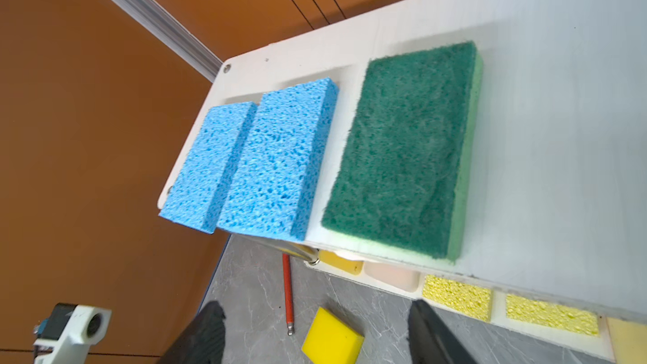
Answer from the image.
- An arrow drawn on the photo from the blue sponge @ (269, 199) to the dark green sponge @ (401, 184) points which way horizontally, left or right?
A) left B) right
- B) right
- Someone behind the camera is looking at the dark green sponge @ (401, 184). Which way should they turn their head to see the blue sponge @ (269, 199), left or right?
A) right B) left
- B) left
